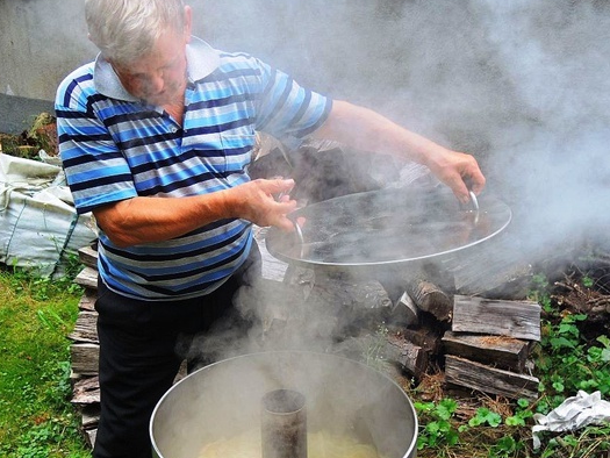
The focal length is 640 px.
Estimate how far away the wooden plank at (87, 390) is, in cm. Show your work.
Edge pixels: (72, 390), (100, 390)
Actual size ≈ 13.4 cm
Size in the image = 100 − 72 = 28 px
Distance = focal length × actual size ÷ size in the image = 640 × 13.4 ÷ 28 = 306.3 cm
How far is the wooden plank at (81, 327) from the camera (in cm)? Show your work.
Edge pixels: (83, 311), (83, 342)
Actual size ≈ 16.2 cm
Size in the image = 342 − 311 = 31 px
Distance = focal length × actual size ÷ size in the image = 640 × 16.2 ÷ 31 = 334.5 cm
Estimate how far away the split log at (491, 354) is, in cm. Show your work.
Edge pixels: (440, 340), (527, 357)
Actual size ≈ 39.8 cm
Size in the image = √((527 − 440)² + (357 − 340)²) = 89 px
Distance = focal length × actual size ÷ size in the image = 640 × 39.8 ÷ 89 = 286.2 cm
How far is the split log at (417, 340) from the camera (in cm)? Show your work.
Edge pixels: (399, 327), (438, 349)
Actual size ≈ 21.6 cm
Size in the image = √((438 − 399)² + (349 − 327)²) = 45 px
Distance = focal length × actual size ÷ size in the image = 640 × 21.6 ÷ 45 = 307.2 cm
